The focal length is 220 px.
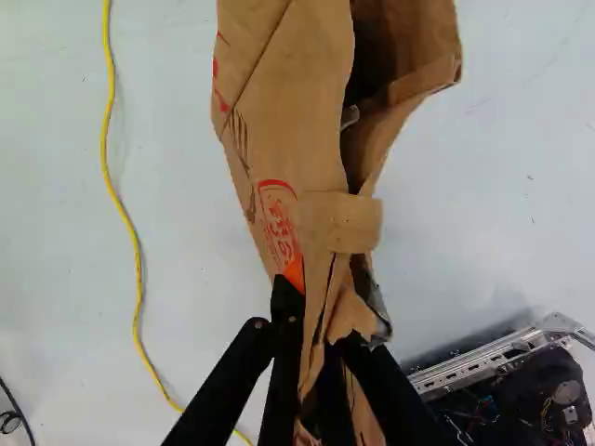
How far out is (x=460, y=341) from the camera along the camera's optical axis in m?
0.544

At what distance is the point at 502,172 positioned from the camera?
461mm

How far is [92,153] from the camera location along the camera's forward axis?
52.8cm

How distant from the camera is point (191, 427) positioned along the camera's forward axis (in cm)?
7.9

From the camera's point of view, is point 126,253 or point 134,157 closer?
point 134,157

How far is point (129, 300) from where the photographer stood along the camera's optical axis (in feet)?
1.966

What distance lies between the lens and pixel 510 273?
502 mm

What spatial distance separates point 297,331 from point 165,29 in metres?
0.665

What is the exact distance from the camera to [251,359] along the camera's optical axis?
0.112 metres

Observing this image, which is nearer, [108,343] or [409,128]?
[409,128]

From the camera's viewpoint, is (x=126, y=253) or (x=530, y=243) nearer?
(x=530, y=243)

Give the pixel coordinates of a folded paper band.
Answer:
[340, 224]

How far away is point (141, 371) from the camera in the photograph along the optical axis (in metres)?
0.642

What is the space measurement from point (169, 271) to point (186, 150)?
1.011 feet

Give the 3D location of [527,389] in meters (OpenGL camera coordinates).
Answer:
(0.436, -0.309, -0.420)

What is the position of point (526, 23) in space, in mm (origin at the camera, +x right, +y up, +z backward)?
(425, 407, -400)

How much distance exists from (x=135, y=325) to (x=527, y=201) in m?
1.019

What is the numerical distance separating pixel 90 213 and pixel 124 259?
0.144 meters
